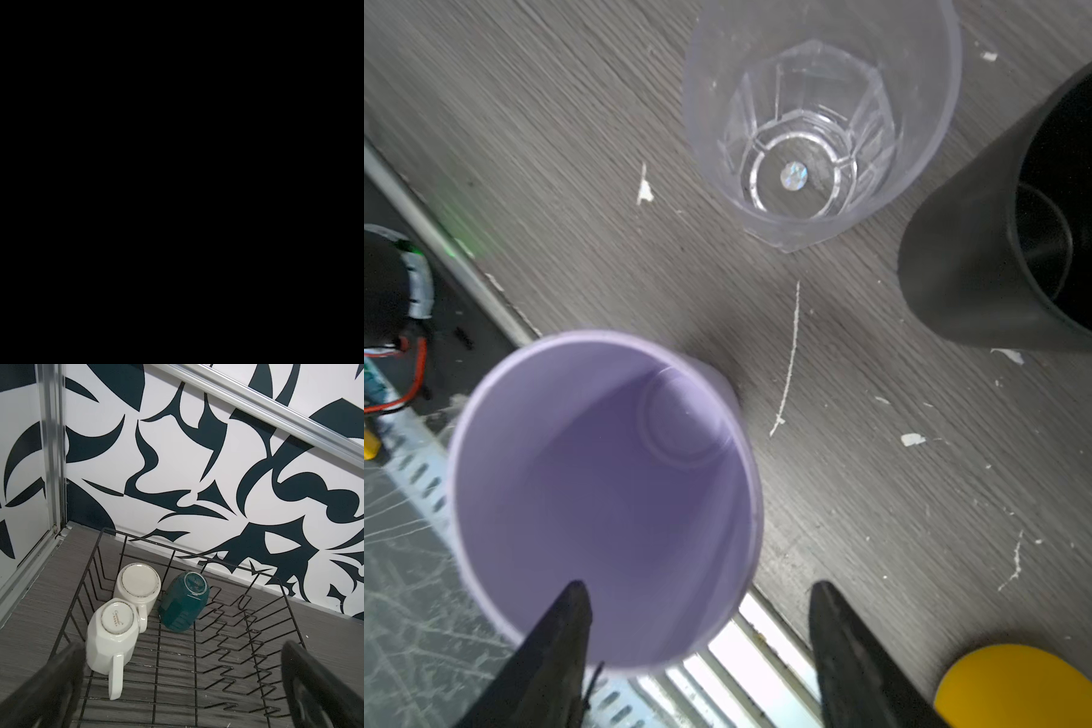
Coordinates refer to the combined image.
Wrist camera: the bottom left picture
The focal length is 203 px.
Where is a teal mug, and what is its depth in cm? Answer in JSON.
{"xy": [184, 600], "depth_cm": 36.8}
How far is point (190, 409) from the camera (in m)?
0.39
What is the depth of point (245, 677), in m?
0.44
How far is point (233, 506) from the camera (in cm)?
51.8
